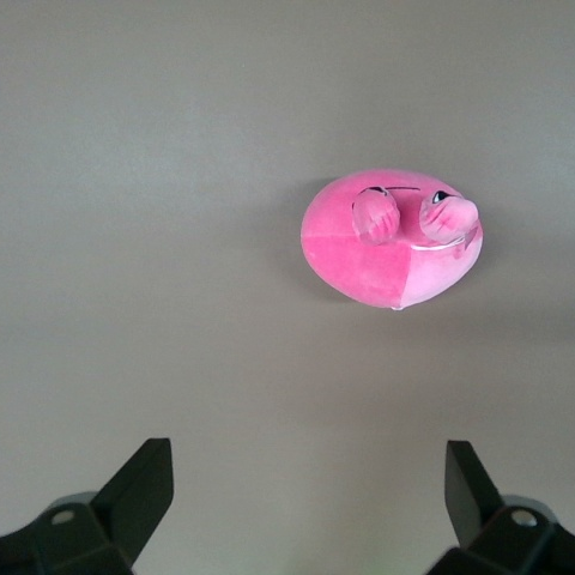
three-part end effector move to the pink toy (centimetres; count right and up and forward as positive): 5.5, 8.9, 23.7
